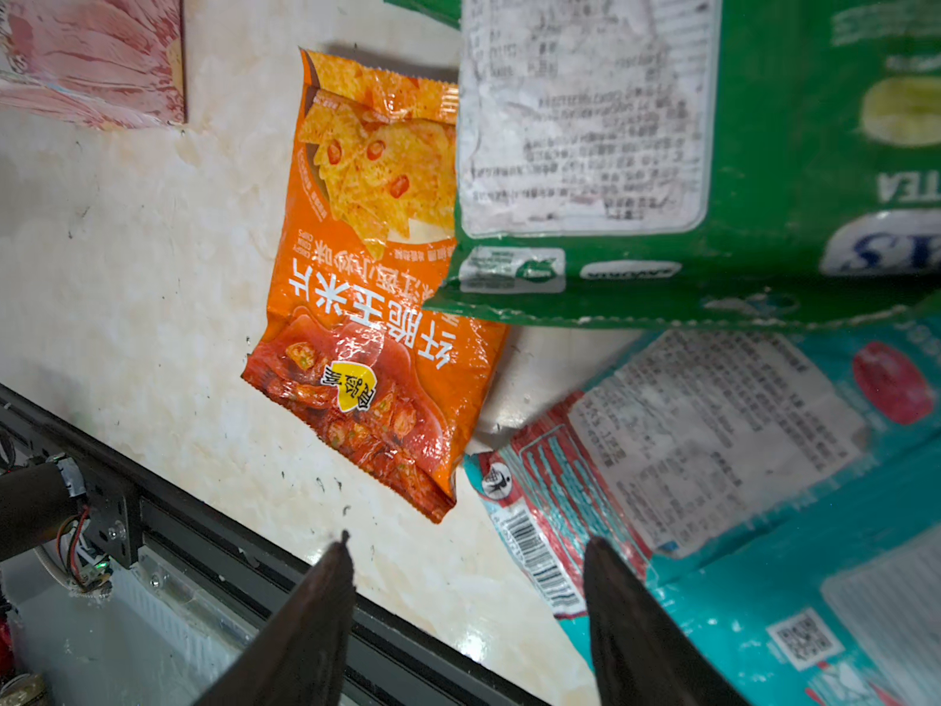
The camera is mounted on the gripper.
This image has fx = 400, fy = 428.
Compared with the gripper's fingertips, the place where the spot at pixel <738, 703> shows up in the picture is lower.
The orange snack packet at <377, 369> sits 0.096 m from the gripper's fingertips.
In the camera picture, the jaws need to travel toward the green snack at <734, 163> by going up.
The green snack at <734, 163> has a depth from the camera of 0.081 m.
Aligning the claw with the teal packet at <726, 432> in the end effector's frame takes 0.069 m to the right and 0.020 m up.
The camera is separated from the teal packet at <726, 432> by 0.103 m.
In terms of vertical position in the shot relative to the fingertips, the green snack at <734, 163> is further up.
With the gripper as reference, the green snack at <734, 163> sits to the right.
